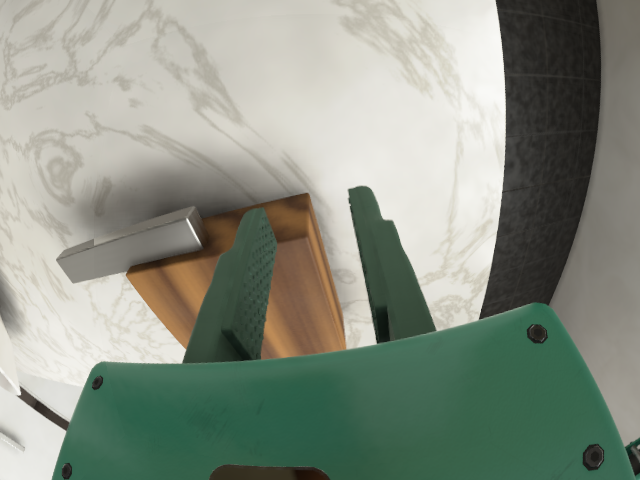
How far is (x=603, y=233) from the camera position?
108.6 centimetres

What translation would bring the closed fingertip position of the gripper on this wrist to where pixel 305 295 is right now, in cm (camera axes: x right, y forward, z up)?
(-0.5, 4.2, -5.4)

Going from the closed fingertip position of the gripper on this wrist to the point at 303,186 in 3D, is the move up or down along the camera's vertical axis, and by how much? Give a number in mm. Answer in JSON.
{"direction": "up", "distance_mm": 21}

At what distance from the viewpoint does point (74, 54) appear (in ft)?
0.422

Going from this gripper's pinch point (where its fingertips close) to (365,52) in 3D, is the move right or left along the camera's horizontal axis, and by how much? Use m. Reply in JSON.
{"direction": "right", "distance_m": 0.033}

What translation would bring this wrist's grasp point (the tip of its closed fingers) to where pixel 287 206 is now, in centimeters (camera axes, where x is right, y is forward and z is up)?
(-1.7, 5.0, 0.6)

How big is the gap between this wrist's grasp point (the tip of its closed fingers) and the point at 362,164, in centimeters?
7.1

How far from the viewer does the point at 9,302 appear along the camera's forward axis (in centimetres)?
29.6

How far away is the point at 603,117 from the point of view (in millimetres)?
883

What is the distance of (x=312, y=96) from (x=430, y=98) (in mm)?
79

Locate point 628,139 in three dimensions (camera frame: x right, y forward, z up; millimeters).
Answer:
(1502, 754, 489)

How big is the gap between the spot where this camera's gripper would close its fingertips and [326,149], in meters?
0.063

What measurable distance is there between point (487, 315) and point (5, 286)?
2293 mm

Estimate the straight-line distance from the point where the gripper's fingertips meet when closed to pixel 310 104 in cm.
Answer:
7.4

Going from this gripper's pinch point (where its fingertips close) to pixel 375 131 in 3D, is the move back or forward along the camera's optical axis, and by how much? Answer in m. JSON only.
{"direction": "forward", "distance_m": 0.037}

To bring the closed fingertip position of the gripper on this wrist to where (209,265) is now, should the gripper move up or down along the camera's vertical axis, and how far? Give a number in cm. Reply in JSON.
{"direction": "down", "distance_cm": 3.3}

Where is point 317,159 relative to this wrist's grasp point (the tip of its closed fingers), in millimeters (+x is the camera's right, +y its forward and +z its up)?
(3, 48, 38)

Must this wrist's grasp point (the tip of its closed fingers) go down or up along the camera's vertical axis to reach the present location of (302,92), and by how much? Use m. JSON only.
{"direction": "up", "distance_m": 0.076}

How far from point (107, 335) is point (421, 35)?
1.605ft

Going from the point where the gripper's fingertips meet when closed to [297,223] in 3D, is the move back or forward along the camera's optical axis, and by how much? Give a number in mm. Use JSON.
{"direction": "forward", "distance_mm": 29}
